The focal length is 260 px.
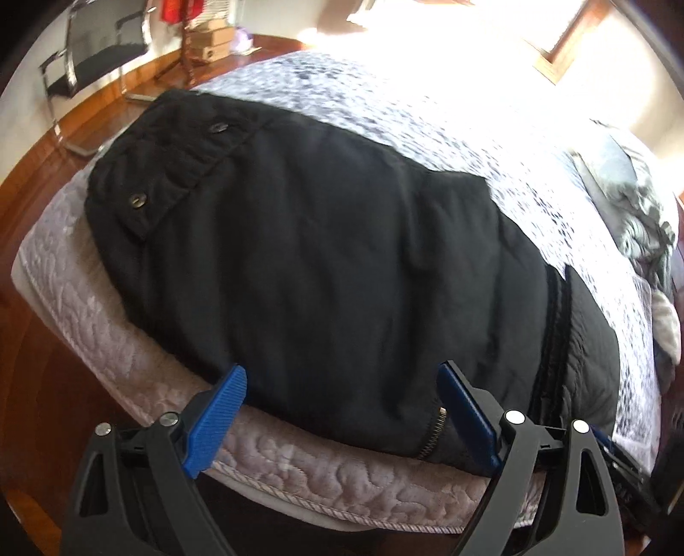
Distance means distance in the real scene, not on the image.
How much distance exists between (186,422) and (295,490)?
0.114 m

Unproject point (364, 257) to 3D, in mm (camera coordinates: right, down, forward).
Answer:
(15, -21, 162)

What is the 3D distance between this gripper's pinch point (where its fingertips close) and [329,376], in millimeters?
12

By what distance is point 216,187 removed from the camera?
145 mm

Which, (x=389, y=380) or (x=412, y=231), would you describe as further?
(x=412, y=231)

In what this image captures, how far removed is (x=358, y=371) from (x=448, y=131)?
46.8cm

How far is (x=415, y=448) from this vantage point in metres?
0.127

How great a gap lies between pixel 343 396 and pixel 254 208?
0.120 m

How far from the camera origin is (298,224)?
156 millimetres

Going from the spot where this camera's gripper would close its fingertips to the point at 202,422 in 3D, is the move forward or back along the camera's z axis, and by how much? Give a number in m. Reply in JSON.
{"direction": "back", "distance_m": 0.065}

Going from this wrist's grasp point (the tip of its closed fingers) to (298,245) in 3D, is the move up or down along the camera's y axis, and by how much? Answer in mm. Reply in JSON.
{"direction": "up", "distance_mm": 62}

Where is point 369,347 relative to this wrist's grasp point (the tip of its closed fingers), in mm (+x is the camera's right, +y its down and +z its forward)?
(16, -3, 11)

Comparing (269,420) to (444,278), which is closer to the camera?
(269,420)

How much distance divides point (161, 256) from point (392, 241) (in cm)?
14.8

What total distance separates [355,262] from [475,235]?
109mm

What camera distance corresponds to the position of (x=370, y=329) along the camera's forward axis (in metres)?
0.146

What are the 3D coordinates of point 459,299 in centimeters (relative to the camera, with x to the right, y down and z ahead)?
(7.9, 0.6, 16.3)

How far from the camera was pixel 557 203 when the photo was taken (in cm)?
48.2

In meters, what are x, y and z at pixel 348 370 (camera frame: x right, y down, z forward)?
(0.004, 0.042, 0.135)

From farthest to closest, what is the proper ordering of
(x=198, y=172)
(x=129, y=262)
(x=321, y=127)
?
(x=321, y=127)
(x=198, y=172)
(x=129, y=262)

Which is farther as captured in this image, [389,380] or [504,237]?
[504,237]

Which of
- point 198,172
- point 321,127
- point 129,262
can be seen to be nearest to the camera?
point 129,262

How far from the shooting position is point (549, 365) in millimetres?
170

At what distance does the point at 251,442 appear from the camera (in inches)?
5.27

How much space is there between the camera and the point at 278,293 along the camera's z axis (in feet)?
0.461

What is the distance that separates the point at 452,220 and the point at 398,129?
230mm

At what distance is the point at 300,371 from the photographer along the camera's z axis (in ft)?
0.427
